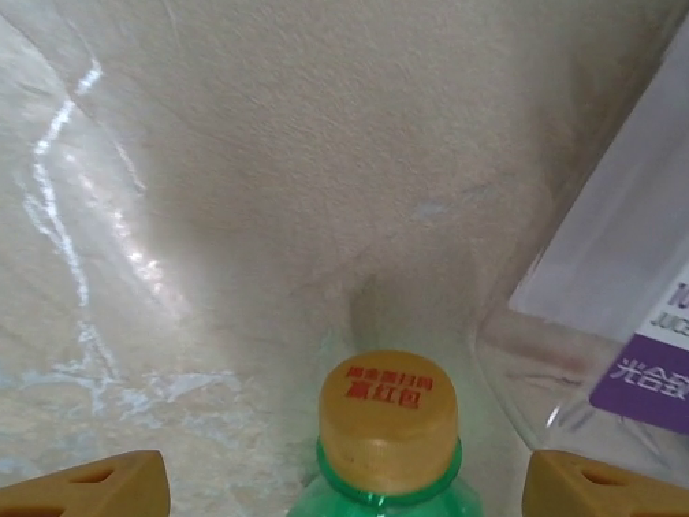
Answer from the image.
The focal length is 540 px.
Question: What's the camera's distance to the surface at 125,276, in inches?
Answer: Looks like 5.0 in.

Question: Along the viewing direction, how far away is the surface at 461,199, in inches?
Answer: I'd say 5.1 in.

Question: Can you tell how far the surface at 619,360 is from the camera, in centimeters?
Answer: Depth: 10.5 cm.

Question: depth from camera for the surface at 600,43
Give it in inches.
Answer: The camera is 4.6 in from the surface at 600,43.

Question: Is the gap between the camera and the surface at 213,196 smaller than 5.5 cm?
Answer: nope

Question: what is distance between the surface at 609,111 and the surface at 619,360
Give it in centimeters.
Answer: Roughly 5.8 cm in a straight line.

